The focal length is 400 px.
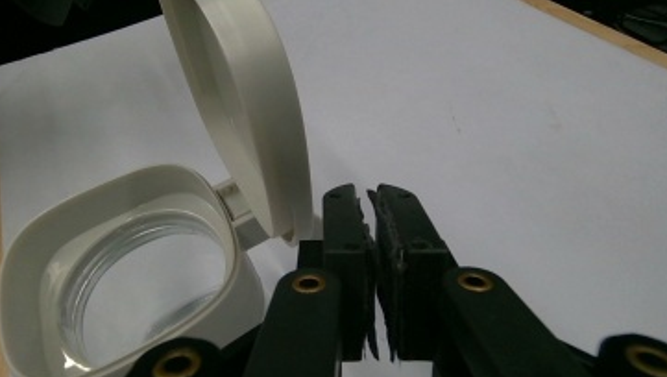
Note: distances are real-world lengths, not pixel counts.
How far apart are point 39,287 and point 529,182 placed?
0.890 ft

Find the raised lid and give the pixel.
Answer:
(230,89)

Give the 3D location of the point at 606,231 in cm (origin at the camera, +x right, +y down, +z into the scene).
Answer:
(16.6, 2.6, 24.2)

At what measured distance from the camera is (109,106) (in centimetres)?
35.1

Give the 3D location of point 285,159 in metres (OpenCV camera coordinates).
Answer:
(-0.011, -0.006, 0.090)

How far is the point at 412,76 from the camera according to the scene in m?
0.349

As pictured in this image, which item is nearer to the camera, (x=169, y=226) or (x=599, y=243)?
(x=169, y=226)

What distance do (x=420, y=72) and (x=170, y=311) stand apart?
27.1cm

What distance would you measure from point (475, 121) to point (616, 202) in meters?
0.108

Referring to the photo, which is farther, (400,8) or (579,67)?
(400,8)

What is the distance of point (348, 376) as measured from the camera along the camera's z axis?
0.200 meters

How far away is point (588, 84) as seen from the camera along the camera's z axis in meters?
0.329

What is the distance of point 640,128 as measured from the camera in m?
0.295

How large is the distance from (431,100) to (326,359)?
0.301m

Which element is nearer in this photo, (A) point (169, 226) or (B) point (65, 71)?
(A) point (169, 226)

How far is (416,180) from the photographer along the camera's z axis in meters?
0.276

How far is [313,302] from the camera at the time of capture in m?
0.065

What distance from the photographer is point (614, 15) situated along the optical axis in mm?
1368
